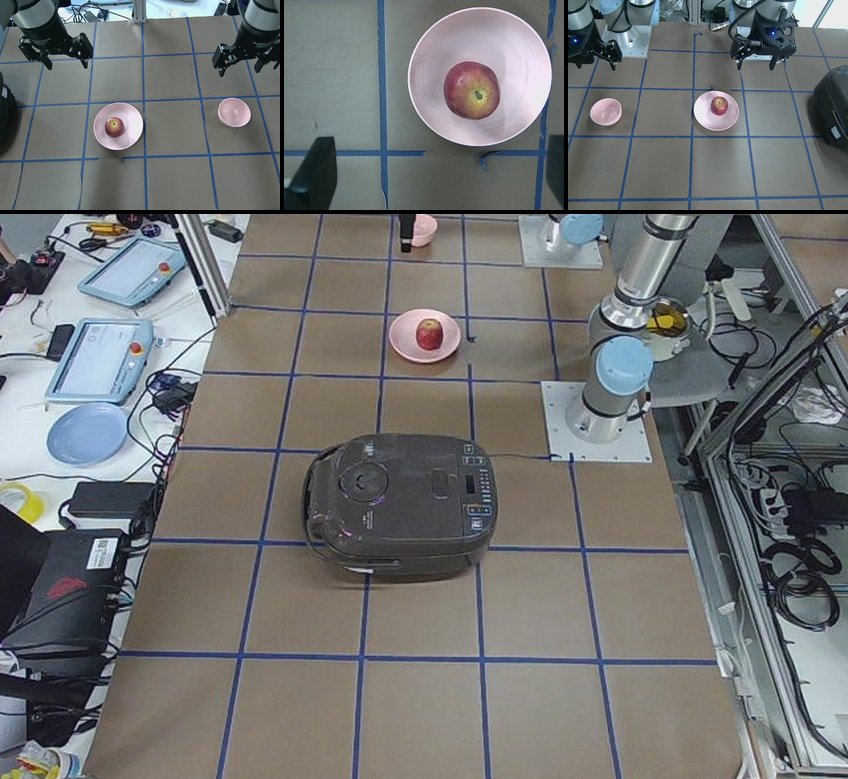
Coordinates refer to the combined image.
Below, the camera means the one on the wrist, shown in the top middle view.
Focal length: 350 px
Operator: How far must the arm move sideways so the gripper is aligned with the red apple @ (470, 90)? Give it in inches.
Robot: 2.0 in to the right
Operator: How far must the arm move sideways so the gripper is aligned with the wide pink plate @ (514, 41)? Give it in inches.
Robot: 4.6 in to the right
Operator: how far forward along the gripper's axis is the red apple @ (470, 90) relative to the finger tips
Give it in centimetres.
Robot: 27.2 cm
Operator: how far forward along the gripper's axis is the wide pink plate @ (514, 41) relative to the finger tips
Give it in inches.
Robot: 13.2 in
